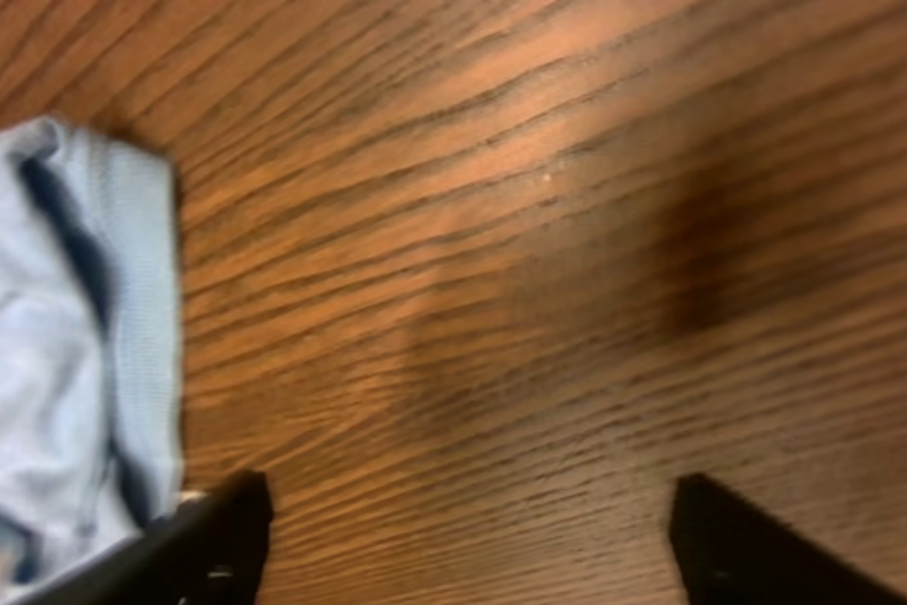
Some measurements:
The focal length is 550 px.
[request] How far is the cloth at x=59, y=303 in front of your fingers, counting only the gripper's forward direction? [centimetres]
[reply] Approximately 7.8 centimeters.
[request] Is the cloth at x=59, y=303 left or right of the gripper, and by how much? [centimetres]
[reply] Left by 12.7 centimeters.
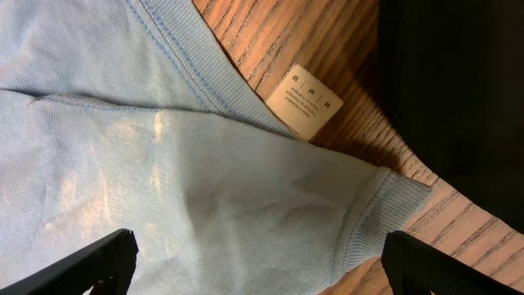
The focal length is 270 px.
[request] How far is the cloth at x=148, y=148 in front of your fingers, counting only the gripper's forward direction? [centimetres]
[reply] Approximately 4.8 centimeters.
[request] Is the cloth at x=148, y=148 left or right of the gripper, and by how much? [centimetres]
[reply] Left by 5.6 centimeters.
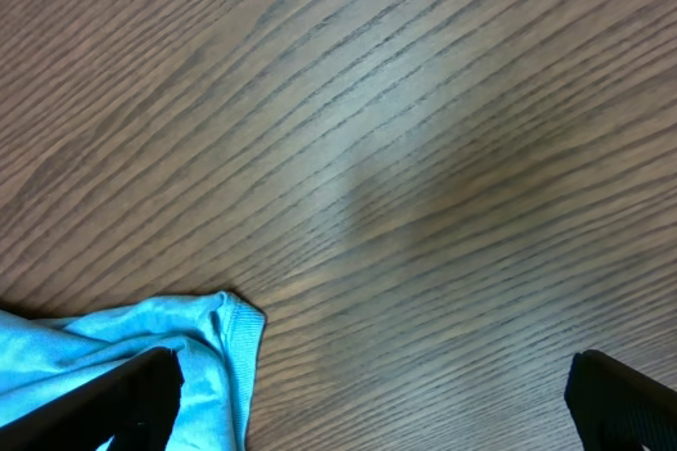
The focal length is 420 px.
[request] How far is the cloth at x=34, y=359 in front of your fingers, counting only the gripper's forward direction? [centimetres]
[reply] Approximately 9.8 centimeters.
[request] Is the cloth at x=34, y=359 left or right of the gripper, and by how much? [centimetres]
[reply] Left by 18.4 centimeters.
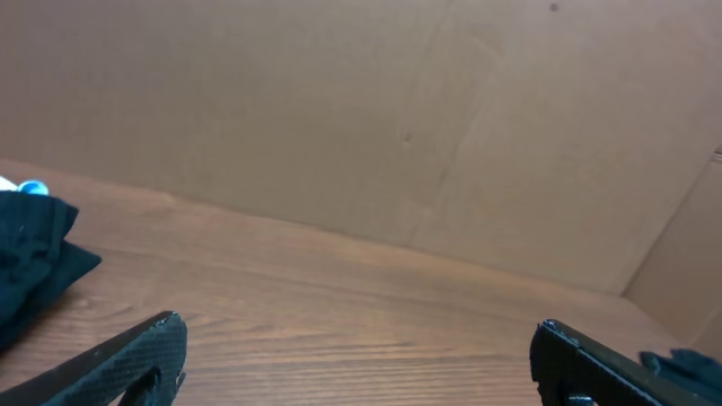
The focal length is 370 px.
[request] How far is the wrinkled cloth at x=43, y=263 in front of your fingers, counting only the gripper's forward direction? [centimetres]
[reply] Approximately 15.3 centimeters.
[request] Is the wrinkled cloth at x=43, y=263 left or right of the gripper, and by how much? [centimetres]
[reply] Left by 23.9 centimeters.
